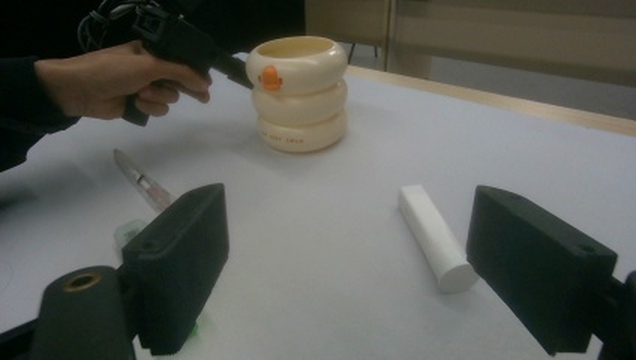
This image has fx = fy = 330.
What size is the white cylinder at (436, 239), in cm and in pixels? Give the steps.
True span ~ 8.7 cm
Opposite edges: (410, 186), (462, 290)
Apparent span = sqrt((462 - 410)**2 + (290 - 186)**2) = 116 px
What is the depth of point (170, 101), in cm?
33.4
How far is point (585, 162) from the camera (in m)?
0.31
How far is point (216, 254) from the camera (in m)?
0.09
